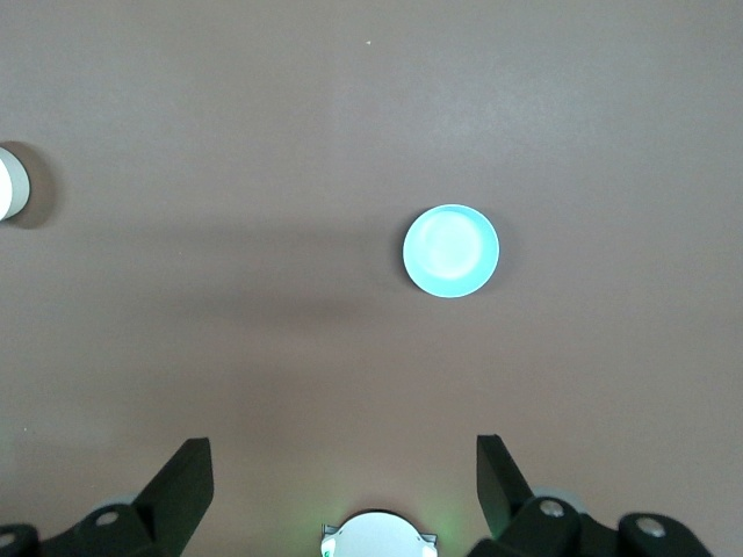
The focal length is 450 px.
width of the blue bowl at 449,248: 12.2cm
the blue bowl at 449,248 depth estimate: 60.3cm
